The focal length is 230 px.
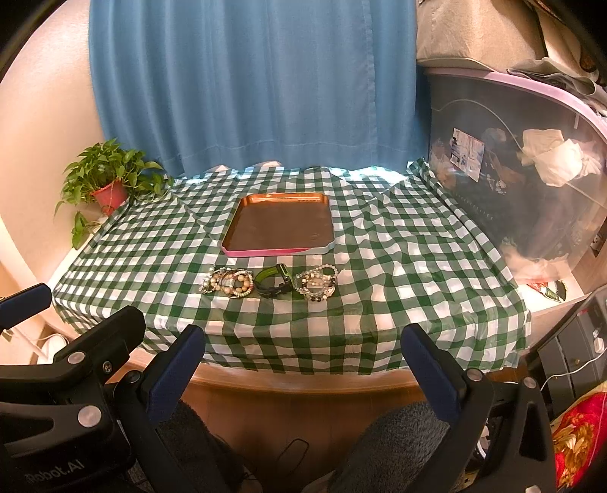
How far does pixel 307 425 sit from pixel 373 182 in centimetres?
85.6

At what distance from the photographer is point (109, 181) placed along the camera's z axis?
598 millimetres

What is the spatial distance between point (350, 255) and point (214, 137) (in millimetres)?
681

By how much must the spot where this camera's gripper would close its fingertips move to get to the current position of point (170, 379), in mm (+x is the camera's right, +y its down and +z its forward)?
(-54, 12, -56)

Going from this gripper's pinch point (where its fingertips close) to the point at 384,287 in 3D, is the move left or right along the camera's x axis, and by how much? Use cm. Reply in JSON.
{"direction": "right", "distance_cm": 14.7}

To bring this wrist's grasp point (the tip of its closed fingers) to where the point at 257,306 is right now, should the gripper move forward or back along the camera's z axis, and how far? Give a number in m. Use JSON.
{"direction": "forward", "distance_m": 0.264}

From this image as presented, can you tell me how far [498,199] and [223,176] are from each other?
0.893 meters

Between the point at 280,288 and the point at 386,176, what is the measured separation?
0.618 meters

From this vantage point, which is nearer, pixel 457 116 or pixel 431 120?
pixel 457 116

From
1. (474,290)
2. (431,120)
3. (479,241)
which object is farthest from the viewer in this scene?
(431,120)

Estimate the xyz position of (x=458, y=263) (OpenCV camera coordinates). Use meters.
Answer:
(0.345, 0.013, 0.434)

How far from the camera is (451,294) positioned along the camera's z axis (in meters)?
0.378

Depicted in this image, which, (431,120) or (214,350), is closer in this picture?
(214,350)

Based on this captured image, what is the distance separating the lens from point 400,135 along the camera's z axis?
64.6cm

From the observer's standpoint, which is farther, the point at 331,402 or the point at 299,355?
the point at 331,402

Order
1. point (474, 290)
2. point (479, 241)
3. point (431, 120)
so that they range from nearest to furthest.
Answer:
point (474, 290)
point (479, 241)
point (431, 120)

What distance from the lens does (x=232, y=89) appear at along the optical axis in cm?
59.8

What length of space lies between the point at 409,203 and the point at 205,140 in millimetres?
760

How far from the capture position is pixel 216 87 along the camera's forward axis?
0.602 metres

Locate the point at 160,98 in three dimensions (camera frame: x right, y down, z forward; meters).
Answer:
(-0.518, -0.582, 0.584)

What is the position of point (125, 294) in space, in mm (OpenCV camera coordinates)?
(-402, 83, 413)

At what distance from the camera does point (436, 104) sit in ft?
1.781

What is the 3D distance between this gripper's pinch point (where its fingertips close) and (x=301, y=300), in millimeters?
273

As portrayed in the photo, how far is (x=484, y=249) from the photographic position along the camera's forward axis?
43.0 centimetres

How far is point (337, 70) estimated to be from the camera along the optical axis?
1.739 feet

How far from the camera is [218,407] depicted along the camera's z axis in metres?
0.674

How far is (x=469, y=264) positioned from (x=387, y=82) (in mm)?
593
